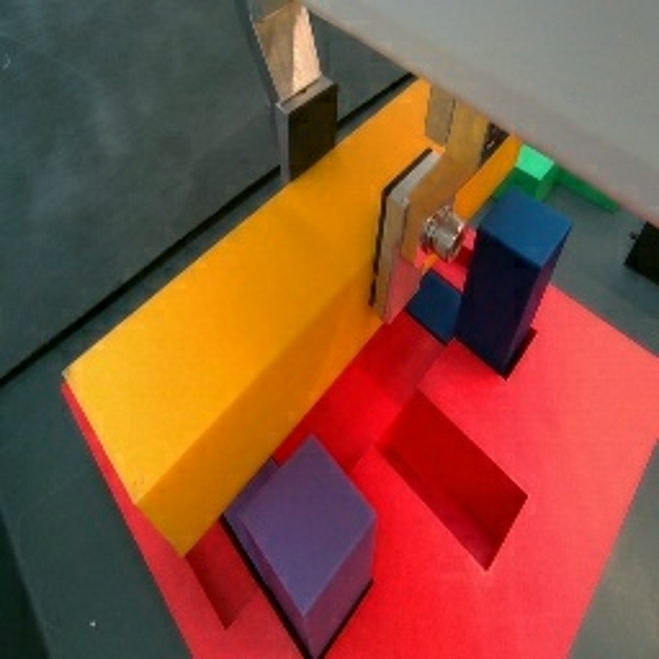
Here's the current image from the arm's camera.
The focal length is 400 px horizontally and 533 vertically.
Hey, which is nearer the camera, pixel x=235, y=552 or pixel x=150, y=93?
Answer:
pixel x=235, y=552
Hey, which is nearer the camera, pixel x=181, y=178 or pixel x=392, y=269?
Answer:
pixel x=392, y=269
Hey, which is nearer the camera, pixel x=436, y=547 or pixel x=158, y=114?
Answer:
pixel x=436, y=547
Let me know the depth of pixel x=343, y=310. [inches] Round it. Just the number.
Answer:
5
